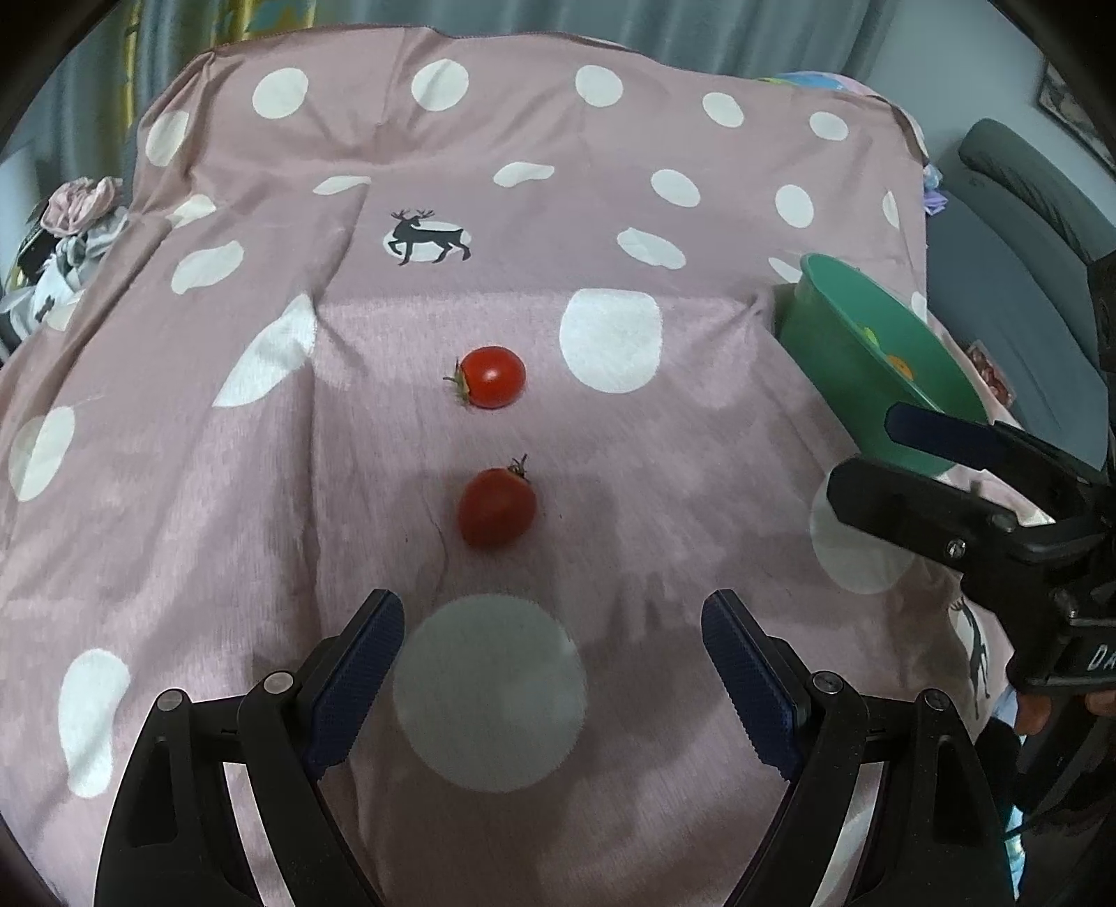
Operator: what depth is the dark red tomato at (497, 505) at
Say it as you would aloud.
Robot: one hundred fifty-three millimetres
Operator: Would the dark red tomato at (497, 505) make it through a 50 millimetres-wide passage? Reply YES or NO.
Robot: YES
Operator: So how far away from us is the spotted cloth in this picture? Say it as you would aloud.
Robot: one hundred thirty-six millimetres
